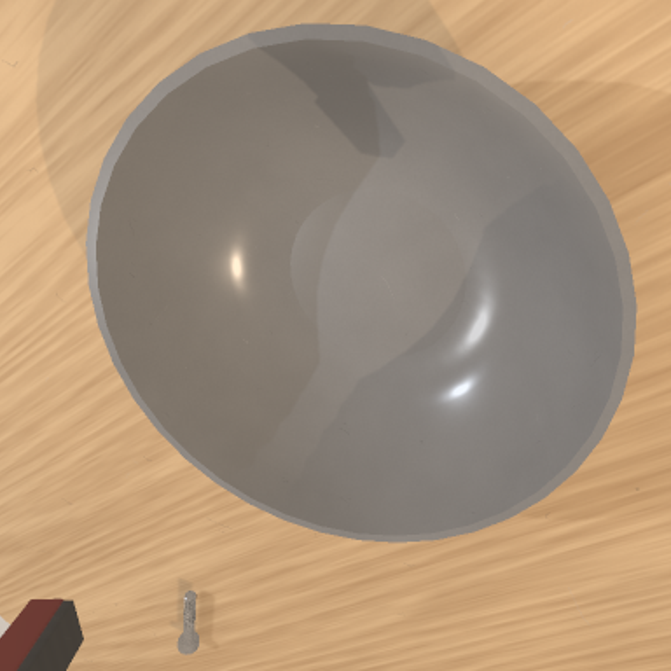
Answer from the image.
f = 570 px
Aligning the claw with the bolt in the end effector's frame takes 11 centimeters left and 18 centimeters down.
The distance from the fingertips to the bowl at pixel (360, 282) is 12 centimeters.
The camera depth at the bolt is 31 centimeters.
